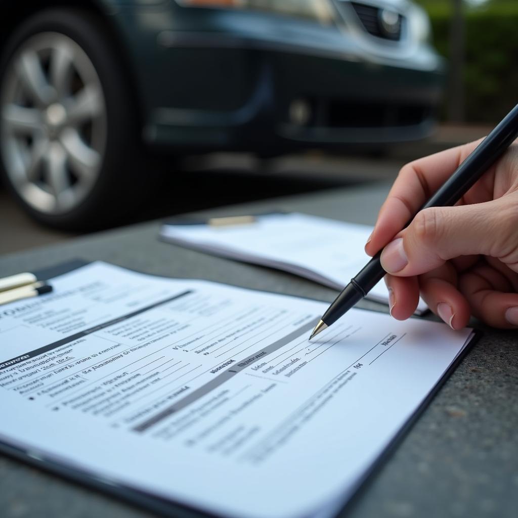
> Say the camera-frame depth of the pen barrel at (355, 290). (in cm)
I'd say 46.3 centimetres.
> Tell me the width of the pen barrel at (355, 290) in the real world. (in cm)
1.0 centimetres wide.
